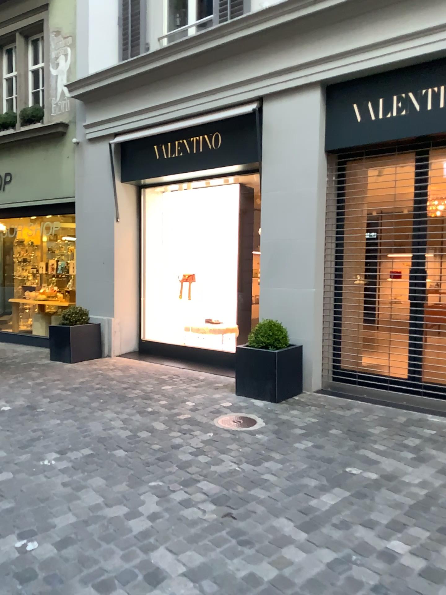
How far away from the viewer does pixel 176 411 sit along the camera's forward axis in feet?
14.4

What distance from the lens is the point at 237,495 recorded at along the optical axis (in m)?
2.80

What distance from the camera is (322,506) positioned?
8.73ft

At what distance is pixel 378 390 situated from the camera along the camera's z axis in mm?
4793

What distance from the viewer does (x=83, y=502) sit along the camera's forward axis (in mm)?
2727

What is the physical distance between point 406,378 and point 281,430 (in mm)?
1569

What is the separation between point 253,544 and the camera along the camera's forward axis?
233 centimetres

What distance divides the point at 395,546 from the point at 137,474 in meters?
1.55

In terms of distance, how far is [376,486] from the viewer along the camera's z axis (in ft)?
9.53

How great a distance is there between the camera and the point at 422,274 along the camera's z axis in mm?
4520

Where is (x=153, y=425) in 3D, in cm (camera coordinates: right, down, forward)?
(-56, 110, 402)

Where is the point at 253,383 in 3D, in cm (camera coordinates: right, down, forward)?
(31, 92, 488)

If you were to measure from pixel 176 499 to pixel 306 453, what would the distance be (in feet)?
3.53

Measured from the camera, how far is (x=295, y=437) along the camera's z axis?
3736 mm

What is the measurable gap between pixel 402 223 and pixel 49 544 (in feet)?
12.9

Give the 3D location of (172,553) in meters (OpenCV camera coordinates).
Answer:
(-0.23, 1.20, 2.25)
